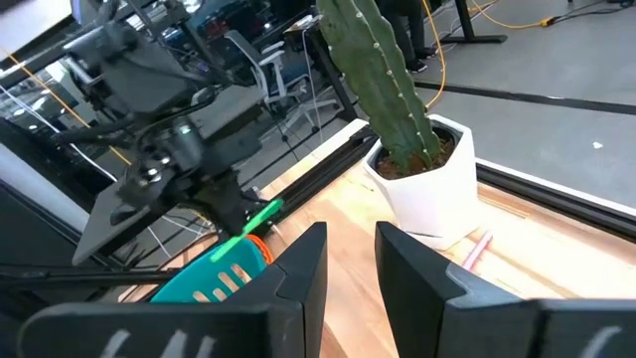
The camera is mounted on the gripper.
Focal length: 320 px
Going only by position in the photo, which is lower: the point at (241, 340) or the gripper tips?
The point at (241, 340).
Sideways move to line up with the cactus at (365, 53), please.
Right: 3.0 cm.
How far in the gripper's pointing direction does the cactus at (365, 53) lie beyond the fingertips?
25.2 cm.
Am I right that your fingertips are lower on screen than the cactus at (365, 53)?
Yes.
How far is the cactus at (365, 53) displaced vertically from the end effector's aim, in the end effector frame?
Up: 6.0 cm.
